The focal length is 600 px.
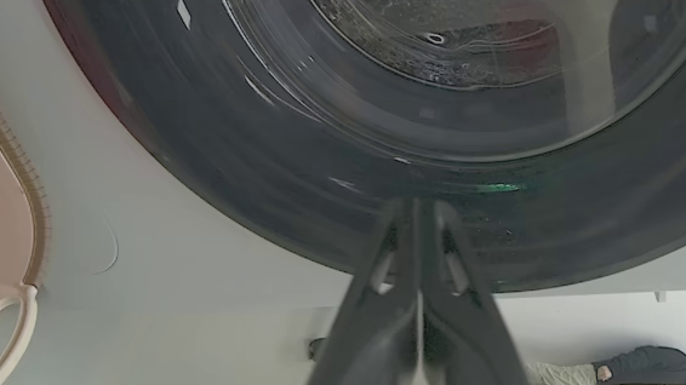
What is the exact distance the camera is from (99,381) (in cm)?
68.6

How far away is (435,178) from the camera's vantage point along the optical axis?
14.84 inches

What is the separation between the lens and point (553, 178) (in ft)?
1.17

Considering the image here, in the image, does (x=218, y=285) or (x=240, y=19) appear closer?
(x=240, y=19)

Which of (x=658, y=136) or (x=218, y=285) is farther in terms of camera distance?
(x=218, y=285)

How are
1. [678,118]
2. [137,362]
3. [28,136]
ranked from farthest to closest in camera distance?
[137,362]
[28,136]
[678,118]

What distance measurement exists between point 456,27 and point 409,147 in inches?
3.32

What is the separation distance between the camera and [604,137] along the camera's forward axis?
13.58 inches

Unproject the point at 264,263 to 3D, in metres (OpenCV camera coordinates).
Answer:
(-0.058, 0.055, 0.482)

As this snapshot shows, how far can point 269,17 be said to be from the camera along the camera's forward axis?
0.37 metres

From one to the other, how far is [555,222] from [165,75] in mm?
255

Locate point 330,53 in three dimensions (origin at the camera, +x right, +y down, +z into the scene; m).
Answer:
(-0.008, -0.089, 0.380)

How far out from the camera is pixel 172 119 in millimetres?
369

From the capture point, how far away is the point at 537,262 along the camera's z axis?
371 mm

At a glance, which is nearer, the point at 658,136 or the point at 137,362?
the point at 658,136

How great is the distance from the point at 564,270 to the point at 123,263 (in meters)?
0.35

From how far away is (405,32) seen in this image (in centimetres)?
37.1

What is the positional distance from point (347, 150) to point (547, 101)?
0.437 feet

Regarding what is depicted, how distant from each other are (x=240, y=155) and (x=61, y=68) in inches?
5.37

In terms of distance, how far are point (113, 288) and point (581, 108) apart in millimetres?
413

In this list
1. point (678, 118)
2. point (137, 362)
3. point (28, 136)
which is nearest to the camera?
point (678, 118)

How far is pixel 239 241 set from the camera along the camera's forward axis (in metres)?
0.47

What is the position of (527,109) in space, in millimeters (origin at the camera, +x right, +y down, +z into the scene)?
(120, -52, 368)
